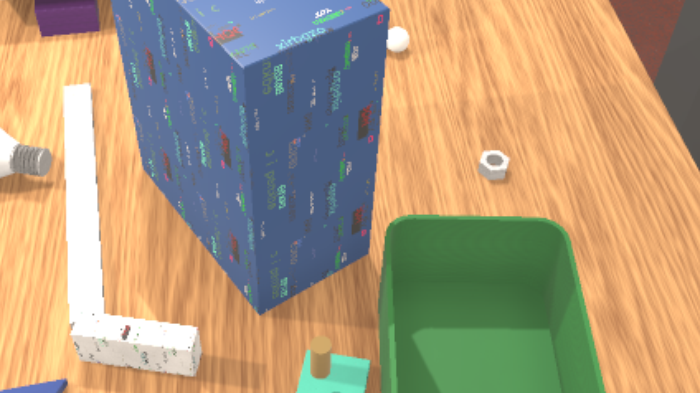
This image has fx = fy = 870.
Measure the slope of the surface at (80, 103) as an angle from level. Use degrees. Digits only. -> 0
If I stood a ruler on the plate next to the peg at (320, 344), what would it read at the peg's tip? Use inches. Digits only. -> 1.4
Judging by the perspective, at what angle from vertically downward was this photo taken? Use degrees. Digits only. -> 42
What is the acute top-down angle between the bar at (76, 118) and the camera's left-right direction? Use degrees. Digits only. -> 76
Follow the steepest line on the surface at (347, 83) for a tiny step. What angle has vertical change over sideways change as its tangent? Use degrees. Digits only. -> 90
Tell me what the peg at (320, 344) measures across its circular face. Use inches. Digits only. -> 0.6
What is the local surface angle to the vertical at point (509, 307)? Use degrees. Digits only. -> 90
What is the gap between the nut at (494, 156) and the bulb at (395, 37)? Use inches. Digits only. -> 6.7
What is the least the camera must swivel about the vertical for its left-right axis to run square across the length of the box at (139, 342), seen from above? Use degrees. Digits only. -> 84
